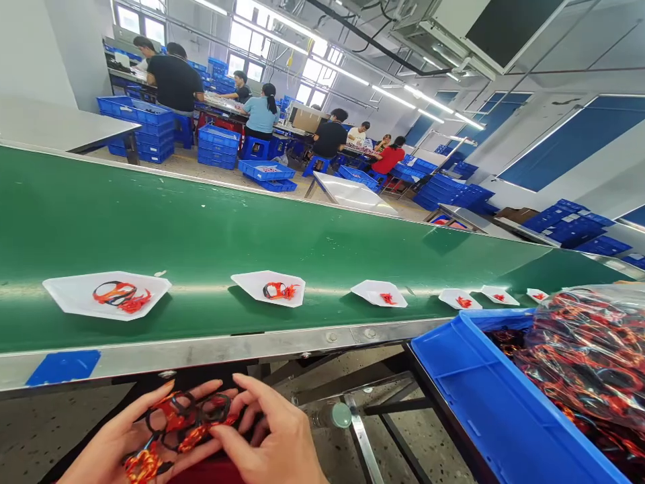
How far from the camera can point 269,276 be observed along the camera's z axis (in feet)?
1.195

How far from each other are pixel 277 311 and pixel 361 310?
6.63 inches

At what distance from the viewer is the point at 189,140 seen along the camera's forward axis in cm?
241.2

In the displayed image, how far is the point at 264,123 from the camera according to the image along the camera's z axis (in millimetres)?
2318

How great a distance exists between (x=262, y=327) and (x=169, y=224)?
33.5 cm

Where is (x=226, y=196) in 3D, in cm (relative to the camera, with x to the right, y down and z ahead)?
(-28.1, -17.5, 59.6)

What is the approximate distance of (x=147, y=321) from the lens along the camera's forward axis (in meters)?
0.276

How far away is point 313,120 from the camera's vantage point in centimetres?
269.6

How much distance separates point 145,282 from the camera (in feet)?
0.913

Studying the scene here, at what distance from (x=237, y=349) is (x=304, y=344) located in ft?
0.319

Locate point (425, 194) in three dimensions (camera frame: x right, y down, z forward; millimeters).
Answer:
(1971, -1203, 4193)

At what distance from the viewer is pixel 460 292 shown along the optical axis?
0.593 m

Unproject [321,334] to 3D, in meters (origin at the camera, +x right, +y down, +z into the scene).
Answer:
(-0.003, 0.198, 0.338)

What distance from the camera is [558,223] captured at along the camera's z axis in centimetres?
589.5

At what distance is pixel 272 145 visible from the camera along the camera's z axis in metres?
3.056
